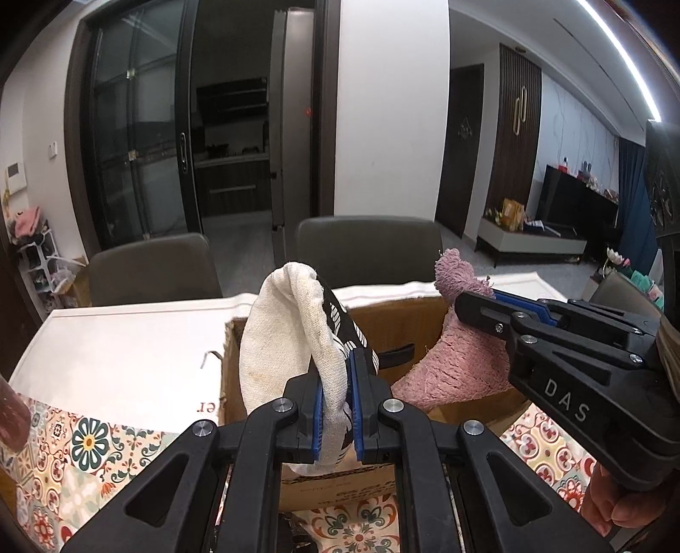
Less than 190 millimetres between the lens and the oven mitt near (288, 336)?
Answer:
yes
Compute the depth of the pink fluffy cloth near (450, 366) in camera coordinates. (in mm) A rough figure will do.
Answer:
137
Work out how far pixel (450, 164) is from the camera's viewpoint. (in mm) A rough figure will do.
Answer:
2778
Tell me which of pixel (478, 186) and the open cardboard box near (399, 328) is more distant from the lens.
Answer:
pixel (478, 186)
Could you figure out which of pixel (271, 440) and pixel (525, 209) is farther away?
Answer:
pixel (525, 209)
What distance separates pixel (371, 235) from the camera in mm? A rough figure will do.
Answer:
592
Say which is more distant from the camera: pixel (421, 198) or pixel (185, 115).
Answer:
pixel (421, 198)
